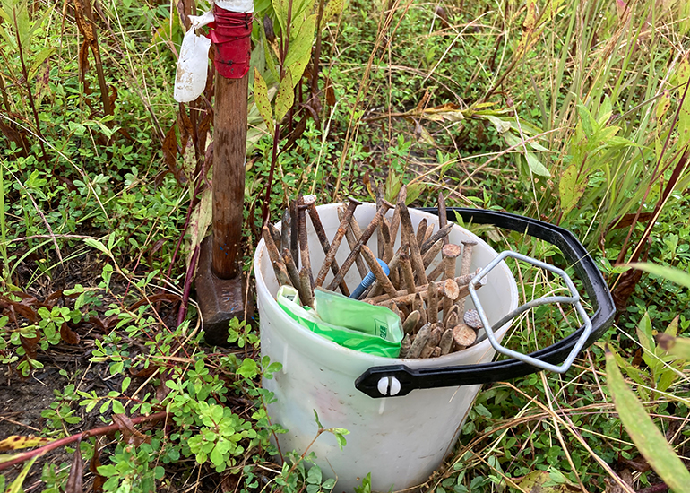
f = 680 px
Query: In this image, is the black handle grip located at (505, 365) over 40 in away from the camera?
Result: Nope
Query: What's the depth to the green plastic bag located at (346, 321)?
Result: 67.6 cm
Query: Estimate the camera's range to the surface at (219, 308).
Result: 90.4 cm
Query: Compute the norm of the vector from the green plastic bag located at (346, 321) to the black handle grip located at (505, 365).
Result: 16.0 cm
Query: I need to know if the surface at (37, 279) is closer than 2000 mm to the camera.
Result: Yep
